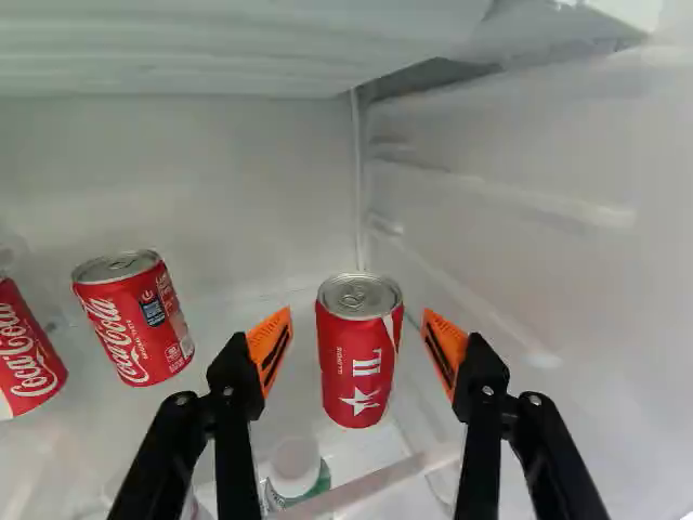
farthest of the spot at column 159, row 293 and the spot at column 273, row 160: the spot at column 273, row 160
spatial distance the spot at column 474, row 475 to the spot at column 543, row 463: 3.0 centimetres
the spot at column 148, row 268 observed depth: 19.5 centimetres
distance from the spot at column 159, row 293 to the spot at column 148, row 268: 2.1 centimetres
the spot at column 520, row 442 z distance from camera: 11.0 centimetres
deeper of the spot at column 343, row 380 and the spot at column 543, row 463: the spot at column 343, row 380
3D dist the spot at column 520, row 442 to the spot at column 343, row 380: 10.2 centimetres
